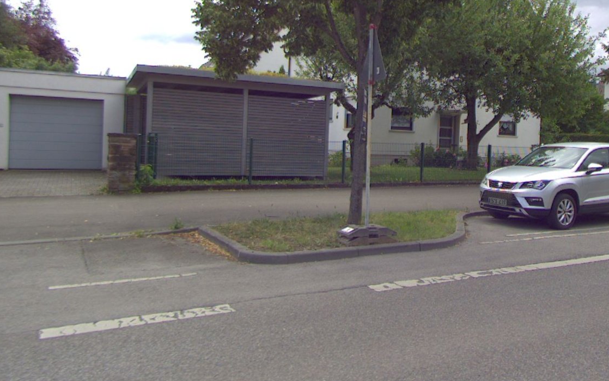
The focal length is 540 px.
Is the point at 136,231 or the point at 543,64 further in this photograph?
the point at 543,64

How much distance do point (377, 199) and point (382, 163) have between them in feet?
28.2

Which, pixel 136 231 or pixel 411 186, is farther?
pixel 411 186

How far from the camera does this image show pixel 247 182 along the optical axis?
13.0 meters

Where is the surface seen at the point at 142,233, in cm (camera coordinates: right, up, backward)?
(-236, -59, -828)

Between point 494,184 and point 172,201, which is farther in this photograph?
point 172,201

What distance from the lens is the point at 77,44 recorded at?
39308mm

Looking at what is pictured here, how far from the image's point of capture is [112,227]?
8.61 meters

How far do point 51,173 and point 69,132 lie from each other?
243 centimetres

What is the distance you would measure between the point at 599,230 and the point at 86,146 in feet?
45.5

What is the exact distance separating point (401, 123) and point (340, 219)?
15.3 meters

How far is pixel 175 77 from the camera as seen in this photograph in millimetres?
13678

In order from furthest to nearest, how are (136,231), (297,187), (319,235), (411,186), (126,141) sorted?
1. (411,186)
2. (297,187)
3. (126,141)
4. (136,231)
5. (319,235)

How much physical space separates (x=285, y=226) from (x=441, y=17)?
391 cm

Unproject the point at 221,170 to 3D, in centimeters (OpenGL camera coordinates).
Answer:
(-215, 53, -1438)

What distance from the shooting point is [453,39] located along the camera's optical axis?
1583 centimetres

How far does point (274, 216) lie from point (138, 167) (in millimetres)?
4403

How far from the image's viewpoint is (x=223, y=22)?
913 cm

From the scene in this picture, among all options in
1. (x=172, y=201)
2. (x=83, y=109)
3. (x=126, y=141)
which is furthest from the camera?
(x=83, y=109)

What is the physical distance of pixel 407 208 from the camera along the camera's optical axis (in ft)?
34.4

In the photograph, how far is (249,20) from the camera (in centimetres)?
932

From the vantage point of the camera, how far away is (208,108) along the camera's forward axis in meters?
14.0

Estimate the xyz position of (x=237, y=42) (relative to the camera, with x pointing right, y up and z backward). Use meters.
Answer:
(-1.14, 2.42, -9.13)
